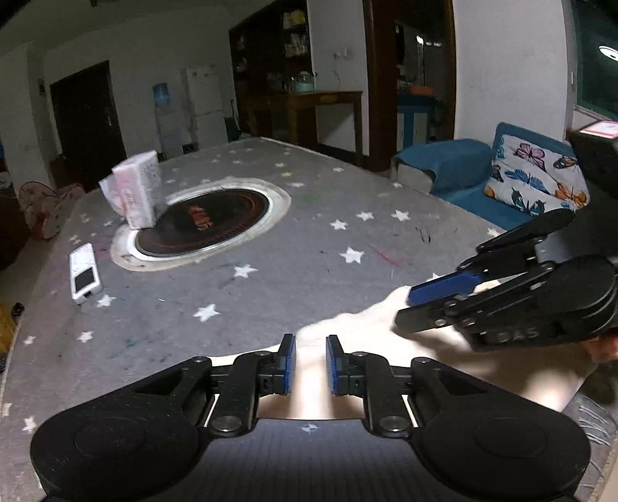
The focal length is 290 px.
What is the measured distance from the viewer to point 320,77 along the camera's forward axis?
2444mm

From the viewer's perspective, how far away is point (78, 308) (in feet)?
0.901

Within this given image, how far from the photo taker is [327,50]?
7.166 ft

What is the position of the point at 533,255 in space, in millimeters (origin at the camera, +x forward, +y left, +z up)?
(148, -148, 11)

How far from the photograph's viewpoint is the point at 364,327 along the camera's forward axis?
210 mm

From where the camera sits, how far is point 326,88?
245.1cm

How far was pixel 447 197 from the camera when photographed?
1.148 m

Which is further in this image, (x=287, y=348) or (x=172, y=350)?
(x=172, y=350)

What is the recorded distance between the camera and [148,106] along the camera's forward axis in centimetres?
339.9

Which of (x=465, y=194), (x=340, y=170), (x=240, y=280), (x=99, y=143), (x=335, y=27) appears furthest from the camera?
(x=99, y=143)

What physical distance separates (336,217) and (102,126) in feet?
15.489

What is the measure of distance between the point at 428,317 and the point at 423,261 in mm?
145

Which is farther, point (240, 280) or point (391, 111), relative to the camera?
point (391, 111)

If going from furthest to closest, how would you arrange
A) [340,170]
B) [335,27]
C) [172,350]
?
[335,27] → [340,170] → [172,350]

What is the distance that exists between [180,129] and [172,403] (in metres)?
4.870

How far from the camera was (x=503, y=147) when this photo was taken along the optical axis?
120.3cm

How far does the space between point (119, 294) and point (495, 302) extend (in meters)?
0.366

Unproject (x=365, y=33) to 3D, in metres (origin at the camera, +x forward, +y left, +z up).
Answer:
(1.762, -0.458, 2.012)

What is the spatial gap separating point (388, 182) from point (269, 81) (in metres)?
4.035

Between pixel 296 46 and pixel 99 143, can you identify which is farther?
pixel 99 143

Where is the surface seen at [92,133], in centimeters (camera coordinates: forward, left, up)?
(303.8, 332.3, 210.4)

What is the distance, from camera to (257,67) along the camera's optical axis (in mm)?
3407

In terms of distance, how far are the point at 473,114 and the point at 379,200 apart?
1.650m
